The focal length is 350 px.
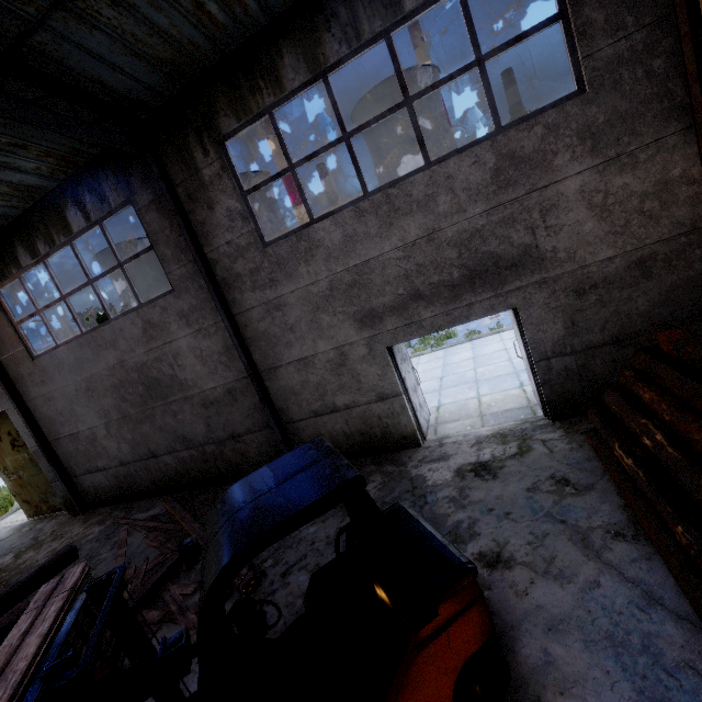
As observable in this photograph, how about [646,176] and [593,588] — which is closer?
[593,588]

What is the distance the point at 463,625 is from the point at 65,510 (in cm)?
1439

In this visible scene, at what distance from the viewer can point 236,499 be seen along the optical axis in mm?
2840

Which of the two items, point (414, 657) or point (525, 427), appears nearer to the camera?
point (414, 657)

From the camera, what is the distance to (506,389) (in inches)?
328

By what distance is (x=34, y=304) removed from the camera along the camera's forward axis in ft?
30.0

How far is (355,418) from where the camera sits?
7391mm

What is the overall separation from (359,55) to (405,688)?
25.2ft

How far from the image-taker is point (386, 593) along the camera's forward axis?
2846mm

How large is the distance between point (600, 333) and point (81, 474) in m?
13.8

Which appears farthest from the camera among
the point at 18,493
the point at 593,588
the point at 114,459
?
the point at 18,493

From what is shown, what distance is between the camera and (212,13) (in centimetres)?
520

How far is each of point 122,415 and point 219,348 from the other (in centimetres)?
395

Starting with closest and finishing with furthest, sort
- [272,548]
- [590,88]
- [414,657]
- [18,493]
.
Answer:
[414,657], [590,88], [272,548], [18,493]

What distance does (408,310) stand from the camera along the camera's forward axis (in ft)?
21.0

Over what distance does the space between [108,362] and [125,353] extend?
0.70 meters

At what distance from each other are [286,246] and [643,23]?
230 inches

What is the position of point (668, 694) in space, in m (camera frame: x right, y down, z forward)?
(2.33, 2.53, 2.58)

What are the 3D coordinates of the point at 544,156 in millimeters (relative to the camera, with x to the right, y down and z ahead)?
(2850, -2867, 5168)

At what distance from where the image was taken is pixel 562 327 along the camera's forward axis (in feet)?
19.0

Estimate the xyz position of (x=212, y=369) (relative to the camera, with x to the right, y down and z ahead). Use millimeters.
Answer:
(-3187, 416, 8062)

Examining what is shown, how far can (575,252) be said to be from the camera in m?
5.42
